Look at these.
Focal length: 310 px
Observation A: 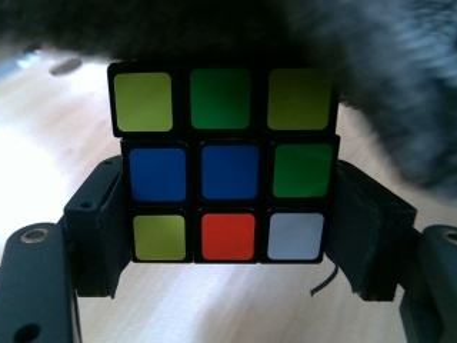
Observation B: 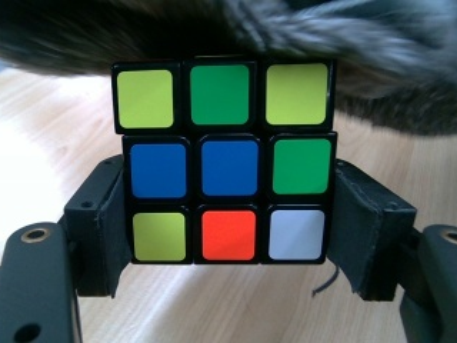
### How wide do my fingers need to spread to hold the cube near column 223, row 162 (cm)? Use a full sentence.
A grasp on the cube near column 223, row 162 requires a jaw opening of about 5.7 cm.

